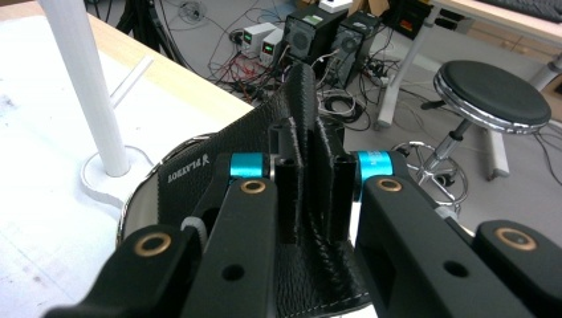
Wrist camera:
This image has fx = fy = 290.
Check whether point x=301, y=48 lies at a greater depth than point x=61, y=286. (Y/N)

Y

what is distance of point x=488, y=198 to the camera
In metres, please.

1.26 m

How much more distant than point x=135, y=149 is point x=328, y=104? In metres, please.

1.25 m

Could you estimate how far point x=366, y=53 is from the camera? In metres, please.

1.64 m

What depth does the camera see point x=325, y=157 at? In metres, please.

0.10 m

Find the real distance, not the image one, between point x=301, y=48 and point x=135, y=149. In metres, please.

1.25 m

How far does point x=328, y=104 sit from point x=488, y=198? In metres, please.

0.85 m

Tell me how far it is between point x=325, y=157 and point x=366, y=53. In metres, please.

1.72 m

